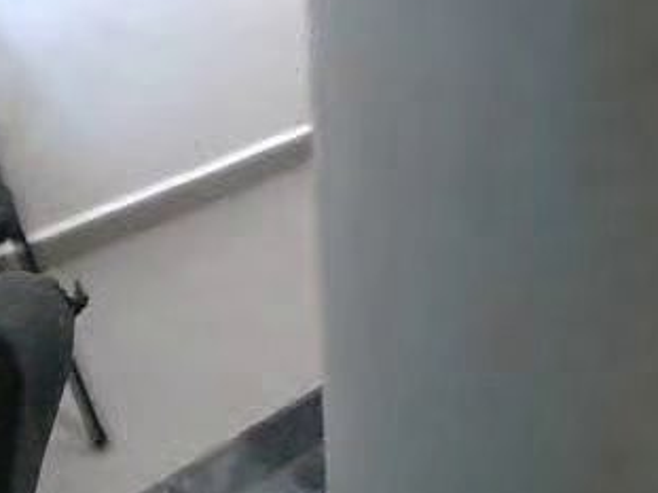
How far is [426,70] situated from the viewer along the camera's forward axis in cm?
3.8

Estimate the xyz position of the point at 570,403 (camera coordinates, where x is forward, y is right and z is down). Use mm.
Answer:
(44, 12, 8)

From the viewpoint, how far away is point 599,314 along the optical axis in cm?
4.2

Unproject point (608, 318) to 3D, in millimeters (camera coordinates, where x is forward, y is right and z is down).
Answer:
(42, 13, 3)

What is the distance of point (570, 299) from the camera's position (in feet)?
0.136

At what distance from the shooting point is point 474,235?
0.041 meters

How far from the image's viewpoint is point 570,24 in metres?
0.034

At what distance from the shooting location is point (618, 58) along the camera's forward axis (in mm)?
35

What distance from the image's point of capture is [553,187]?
39 mm

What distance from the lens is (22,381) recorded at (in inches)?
3.12

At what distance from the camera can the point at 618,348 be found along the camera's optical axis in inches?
1.68

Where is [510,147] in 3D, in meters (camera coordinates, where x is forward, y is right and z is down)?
(0.038, 0.008, -0.004)
